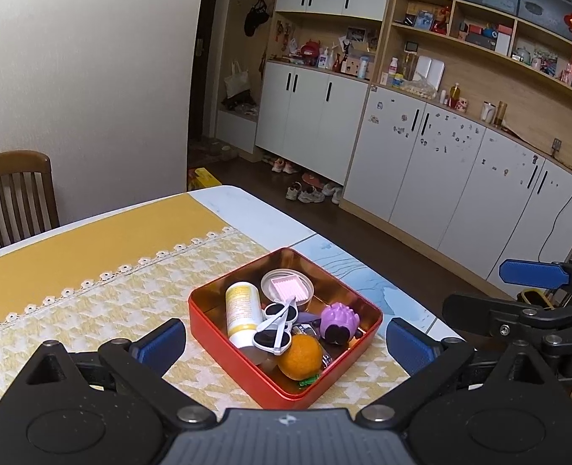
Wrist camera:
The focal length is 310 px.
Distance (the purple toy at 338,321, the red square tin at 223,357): 0.147 m
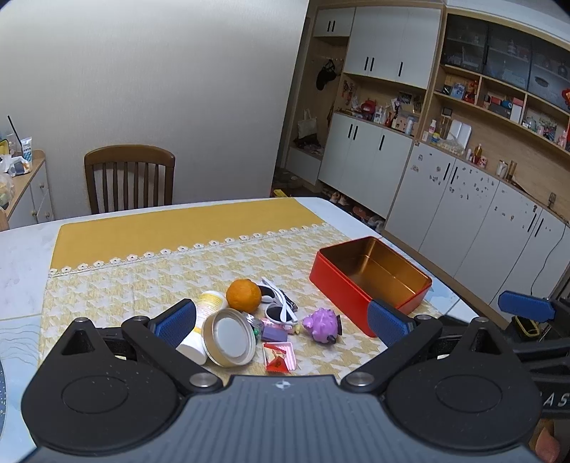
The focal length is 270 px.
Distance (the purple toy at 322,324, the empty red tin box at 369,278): 0.243 m
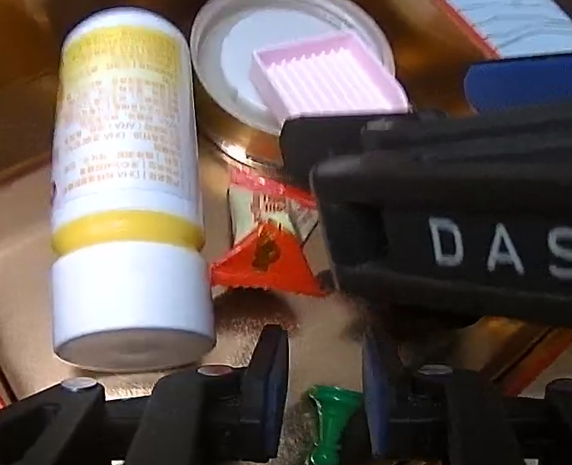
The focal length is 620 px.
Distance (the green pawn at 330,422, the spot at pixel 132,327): 0.066 m
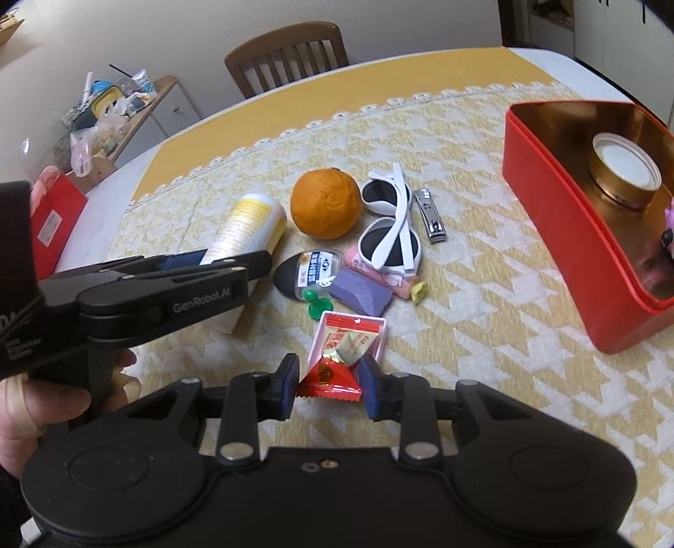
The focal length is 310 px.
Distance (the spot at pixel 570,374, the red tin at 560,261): 0.075 m
